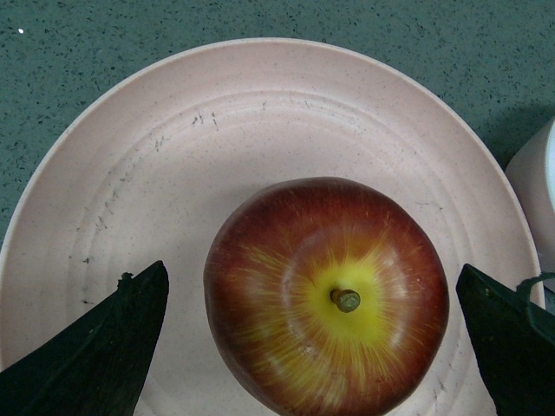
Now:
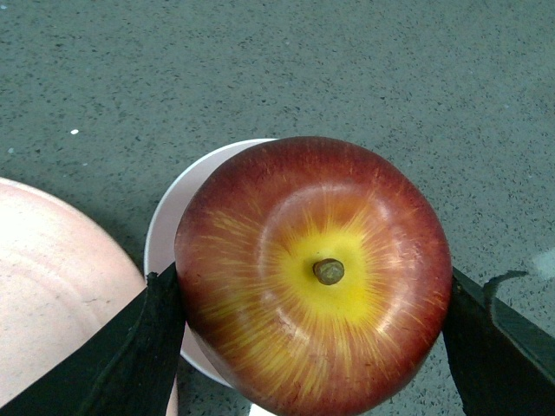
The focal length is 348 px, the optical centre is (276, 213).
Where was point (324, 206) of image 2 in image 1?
moved
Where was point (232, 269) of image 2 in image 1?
moved
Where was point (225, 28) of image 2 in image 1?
out of view
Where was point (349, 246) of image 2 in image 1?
moved
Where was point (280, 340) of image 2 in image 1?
moved
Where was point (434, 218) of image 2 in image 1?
on the gripper
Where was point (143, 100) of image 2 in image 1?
[462, 31]
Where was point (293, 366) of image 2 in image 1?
moved
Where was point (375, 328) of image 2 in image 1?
moved
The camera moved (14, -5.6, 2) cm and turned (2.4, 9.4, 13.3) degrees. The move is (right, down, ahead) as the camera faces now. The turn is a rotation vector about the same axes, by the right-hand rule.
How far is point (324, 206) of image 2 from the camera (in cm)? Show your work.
Match in image 1: it moved, so can't triangulate
Depth: about 8.2 cm
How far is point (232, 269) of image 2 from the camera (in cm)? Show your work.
Match in image 1: it moved, so can't triangulate
Depth: about 7.9 cm
